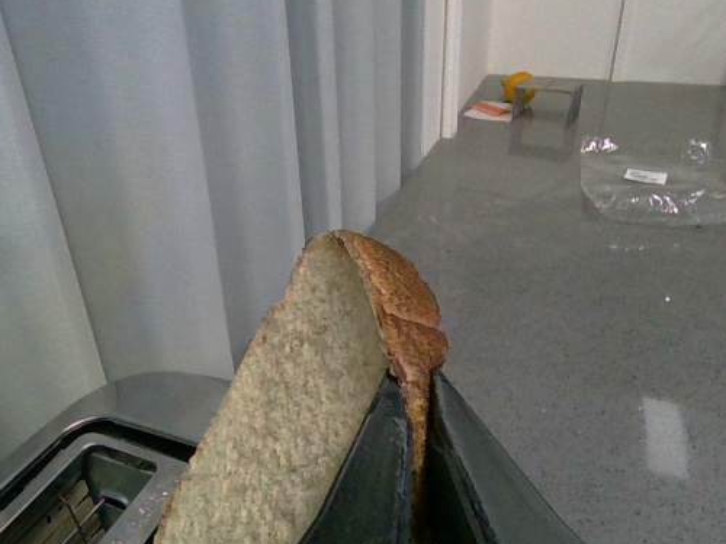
Camera-to-surface at (116, 93) range (m)? Number only.

0.382

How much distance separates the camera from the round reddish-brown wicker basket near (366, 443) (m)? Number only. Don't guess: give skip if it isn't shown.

skip

Point to a toaster. Don't guess: give skip if it isn't shown.

(74, 501)

